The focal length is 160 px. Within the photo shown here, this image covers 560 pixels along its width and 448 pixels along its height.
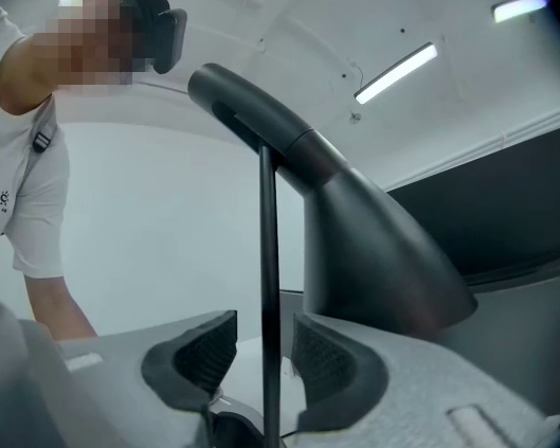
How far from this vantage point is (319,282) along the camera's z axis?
109mm

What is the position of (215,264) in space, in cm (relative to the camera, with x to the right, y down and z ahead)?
(-52.6, 32.8, 121.3)

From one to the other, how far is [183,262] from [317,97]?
283.4 centimetres

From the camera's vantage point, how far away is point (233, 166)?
64.81 inches

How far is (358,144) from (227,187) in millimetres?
2985

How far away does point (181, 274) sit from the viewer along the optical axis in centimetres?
102.7

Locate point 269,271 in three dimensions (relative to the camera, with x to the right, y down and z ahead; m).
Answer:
(-0.007, 0.033, 0.108)

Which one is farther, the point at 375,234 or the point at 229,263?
the point at 229,263

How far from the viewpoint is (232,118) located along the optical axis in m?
0.118

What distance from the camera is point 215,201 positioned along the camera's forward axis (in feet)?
4.570

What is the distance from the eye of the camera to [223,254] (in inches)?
50.58

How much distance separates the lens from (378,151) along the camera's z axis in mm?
2779

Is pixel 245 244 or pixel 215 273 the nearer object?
pixel 215 273

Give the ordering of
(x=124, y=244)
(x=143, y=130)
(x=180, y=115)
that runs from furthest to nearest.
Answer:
(x=180, y=115), (x=143, y=130), (x=124, y=244)

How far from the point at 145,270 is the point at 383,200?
4.361 feet

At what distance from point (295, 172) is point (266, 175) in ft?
0.076

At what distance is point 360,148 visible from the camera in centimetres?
305.6

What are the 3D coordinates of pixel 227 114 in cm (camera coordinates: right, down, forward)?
(-4.2, -9.3, 11.8)

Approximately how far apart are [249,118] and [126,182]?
1.499m

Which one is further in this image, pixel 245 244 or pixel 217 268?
pixel 245 244

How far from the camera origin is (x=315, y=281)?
111 millimetres

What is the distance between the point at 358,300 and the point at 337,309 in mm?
16

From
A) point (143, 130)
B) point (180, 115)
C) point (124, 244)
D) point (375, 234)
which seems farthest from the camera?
point (180, 115)
